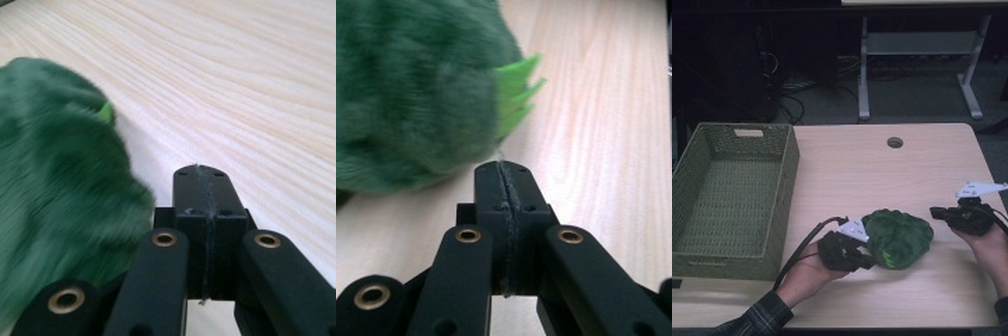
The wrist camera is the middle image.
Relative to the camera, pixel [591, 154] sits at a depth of 7 inches.
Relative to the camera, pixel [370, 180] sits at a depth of 5 inches.
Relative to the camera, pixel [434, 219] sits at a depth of 6 inches.
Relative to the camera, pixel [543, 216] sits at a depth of 3 inches.
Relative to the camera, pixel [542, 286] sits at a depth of 3 inches.
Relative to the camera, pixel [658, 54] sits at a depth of 10 inches.
